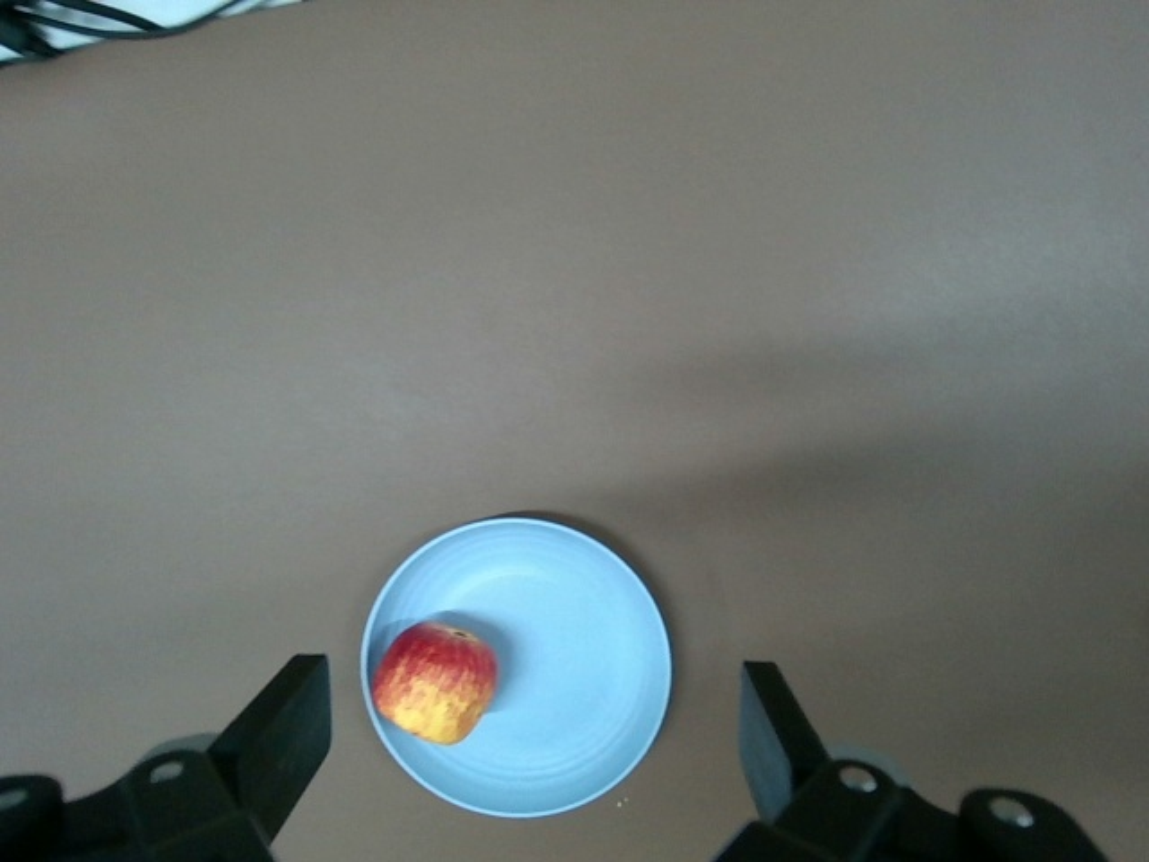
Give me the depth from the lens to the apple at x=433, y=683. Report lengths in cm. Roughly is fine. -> 40 centimeters
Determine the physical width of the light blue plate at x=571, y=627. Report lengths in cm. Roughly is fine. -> 20 centimeters
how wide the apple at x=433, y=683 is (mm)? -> 69 millimeters
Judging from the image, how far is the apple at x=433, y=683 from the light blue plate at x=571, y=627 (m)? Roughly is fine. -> 0.10 meters
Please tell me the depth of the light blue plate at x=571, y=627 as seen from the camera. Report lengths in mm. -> 462 millimeters
